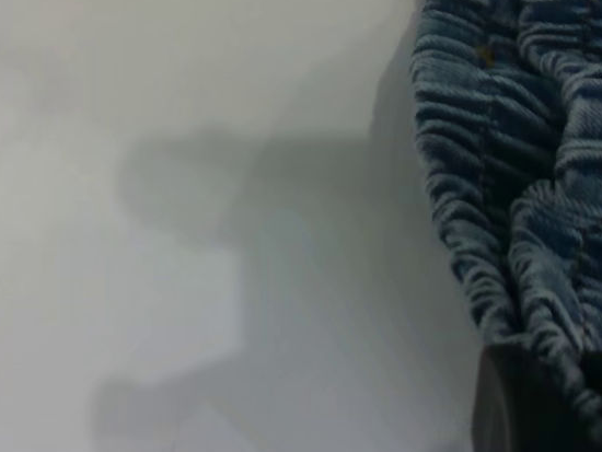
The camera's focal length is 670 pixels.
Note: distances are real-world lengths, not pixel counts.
Prompt: distance from point x=454, y=379 to point x=122, y=122? Tell me briefly.
Response: Going straight from point x=454, y=379 to point x=122, y=122 covers 12.0 centimetres.

Prompt: Depth estimate for point x=68, y=381, please. Tell me briefly.
Response: Point x=68, y=381 sits 18.9 centimetres from the camera.

Prompt: From the camera, how far is point x=222, y=253? Answer in a sentence.
Response: From the viewpoint of this photo, point x=222, y=253 is 19.2 centimetres away.

Prompt: More than 30 centimetres between the camera and point x=186, y=256?
Response: no

Prompt: What's the spatial distance between point x=68, y=381 and point x=222, y=253? Tell me briefly.
Response: Between point x=68, y=381 and point x=222, y=253, the distance is 5.6 centimetres.

Prompt: distance from camera to point x=173, y=284? Tell me briefly.
Response: The photo places point x=173, y=284 at a depth of 19.1 centimetres.

